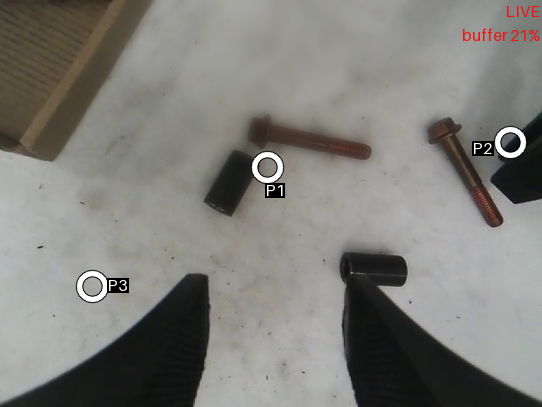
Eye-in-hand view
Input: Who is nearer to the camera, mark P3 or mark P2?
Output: Mark P3
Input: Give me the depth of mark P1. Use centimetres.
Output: Approximately 24.2 centimetres
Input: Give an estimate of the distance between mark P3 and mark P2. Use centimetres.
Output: Approximately 25.2 centimetres
